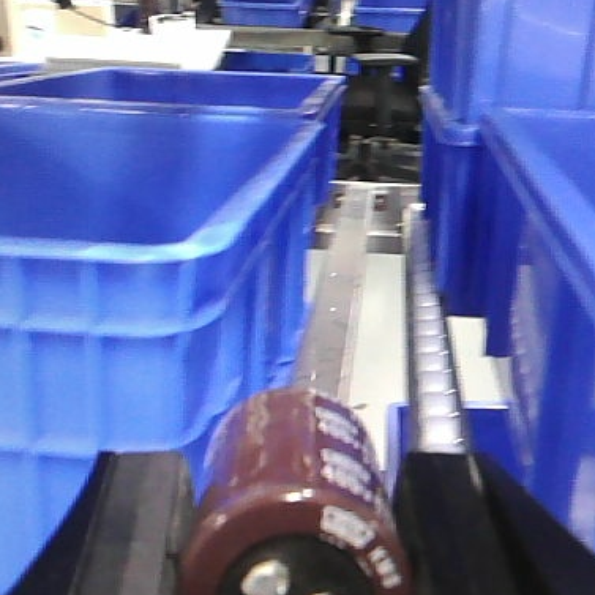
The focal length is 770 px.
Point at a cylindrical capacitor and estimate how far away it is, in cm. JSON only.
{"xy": [295, 575], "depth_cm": 10.0}
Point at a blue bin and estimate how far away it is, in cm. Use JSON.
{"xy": [32, 289], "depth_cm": 27.3}
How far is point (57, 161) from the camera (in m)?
0.68
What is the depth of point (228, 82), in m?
1.07
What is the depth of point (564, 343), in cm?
34.3
